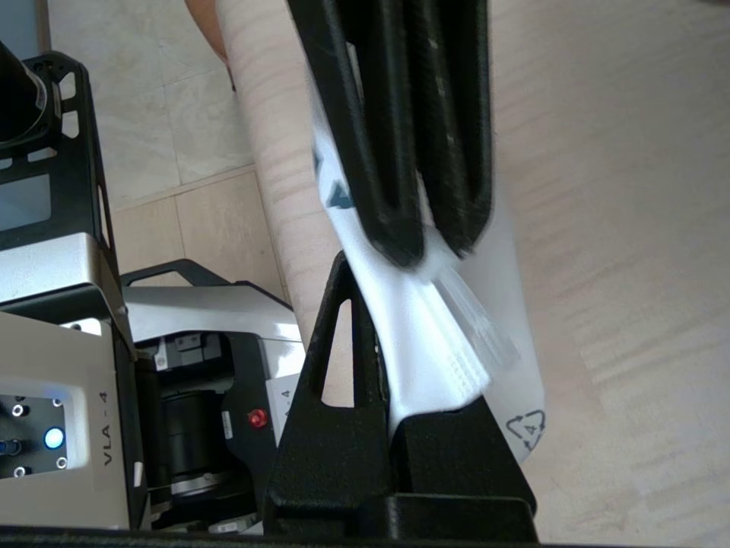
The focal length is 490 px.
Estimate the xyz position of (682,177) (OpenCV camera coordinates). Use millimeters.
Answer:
(164, -50, 262)

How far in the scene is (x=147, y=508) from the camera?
43.2 cm

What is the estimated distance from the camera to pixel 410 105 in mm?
91

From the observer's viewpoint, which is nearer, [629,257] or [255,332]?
[629,257]

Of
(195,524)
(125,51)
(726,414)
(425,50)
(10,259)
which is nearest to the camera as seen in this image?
(425,50)

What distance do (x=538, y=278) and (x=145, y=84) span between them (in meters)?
1.440

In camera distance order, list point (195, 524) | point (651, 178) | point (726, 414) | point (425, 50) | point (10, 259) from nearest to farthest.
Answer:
point (425, 50) → point (726, 414) → point (651, 178) → point (10, 259) → point (195, 524)

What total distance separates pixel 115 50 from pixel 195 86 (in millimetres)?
337

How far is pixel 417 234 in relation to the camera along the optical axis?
0.092 m

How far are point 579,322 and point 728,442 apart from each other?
7.6cm

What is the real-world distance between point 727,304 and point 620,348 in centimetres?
5.5

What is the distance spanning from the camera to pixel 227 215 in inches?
47.01

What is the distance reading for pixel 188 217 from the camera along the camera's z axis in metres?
1.209

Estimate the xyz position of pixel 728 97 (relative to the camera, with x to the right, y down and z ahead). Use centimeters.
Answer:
(19.5, -9.5, 27.4)

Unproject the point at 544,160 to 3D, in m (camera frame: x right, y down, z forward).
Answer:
(0.097, -0.061, 0.271)

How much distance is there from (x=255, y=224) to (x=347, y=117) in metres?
1.122

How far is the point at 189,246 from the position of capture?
3.878 feet

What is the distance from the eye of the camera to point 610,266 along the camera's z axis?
25.1cm

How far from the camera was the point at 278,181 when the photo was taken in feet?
0.940

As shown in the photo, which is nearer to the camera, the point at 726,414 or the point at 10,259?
the point at 726,414

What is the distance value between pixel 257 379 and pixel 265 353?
0.143 ft

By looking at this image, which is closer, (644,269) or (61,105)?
(644,269)

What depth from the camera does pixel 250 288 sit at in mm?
841
